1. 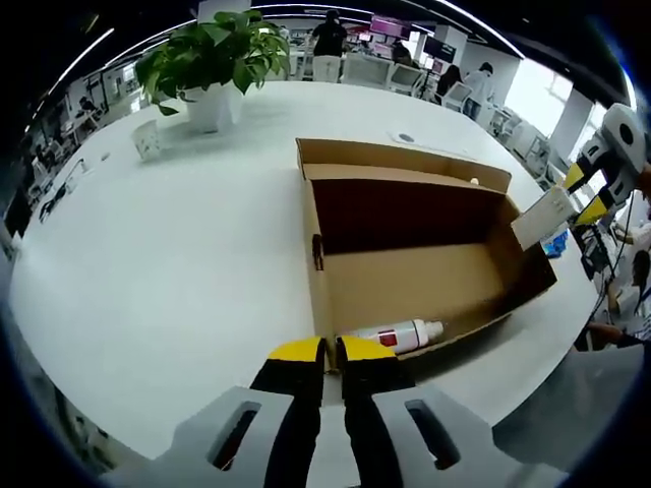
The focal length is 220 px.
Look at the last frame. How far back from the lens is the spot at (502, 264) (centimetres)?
25.1 centimeters
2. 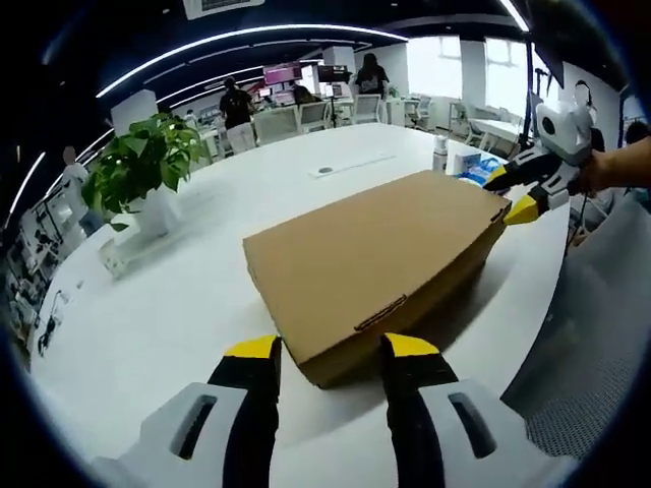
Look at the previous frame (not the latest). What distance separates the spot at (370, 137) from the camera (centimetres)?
44.8 centimeters
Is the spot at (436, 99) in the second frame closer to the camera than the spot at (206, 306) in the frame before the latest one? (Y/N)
N
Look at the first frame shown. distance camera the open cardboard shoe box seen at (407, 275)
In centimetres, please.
24.1 centimeters
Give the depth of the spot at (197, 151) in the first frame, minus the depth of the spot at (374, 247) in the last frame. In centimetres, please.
18.5 centimeters
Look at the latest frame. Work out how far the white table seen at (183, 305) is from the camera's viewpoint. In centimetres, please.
26.1 centimeters
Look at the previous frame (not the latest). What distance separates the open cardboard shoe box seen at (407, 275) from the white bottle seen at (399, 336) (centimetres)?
8.9 centimeters
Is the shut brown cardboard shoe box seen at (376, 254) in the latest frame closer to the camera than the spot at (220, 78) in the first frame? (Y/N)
Y
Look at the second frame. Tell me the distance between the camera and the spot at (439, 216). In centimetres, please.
19.3 centimeters
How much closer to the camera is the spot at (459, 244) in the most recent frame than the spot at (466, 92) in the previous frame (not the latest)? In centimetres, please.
186.5 centimeters
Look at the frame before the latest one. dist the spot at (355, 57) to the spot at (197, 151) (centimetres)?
199.7 centimeters
